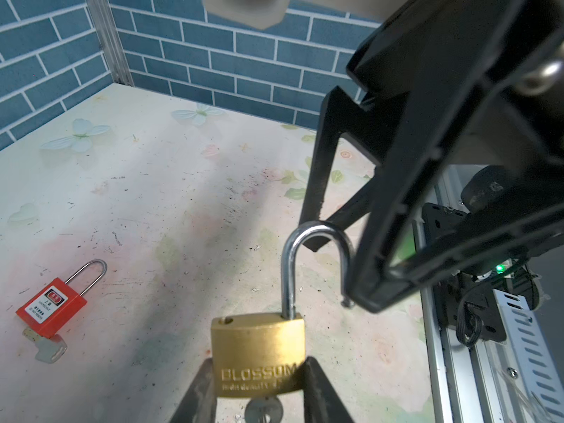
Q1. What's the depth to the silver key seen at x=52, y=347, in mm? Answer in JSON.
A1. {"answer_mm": 245}

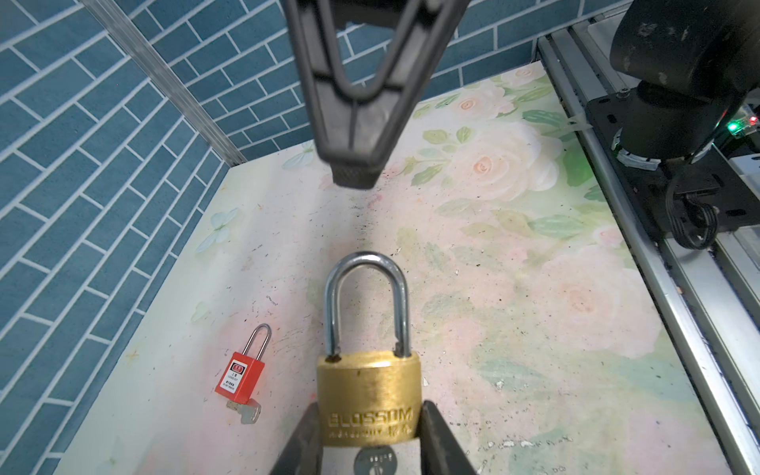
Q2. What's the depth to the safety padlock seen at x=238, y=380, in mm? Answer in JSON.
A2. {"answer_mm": 309}

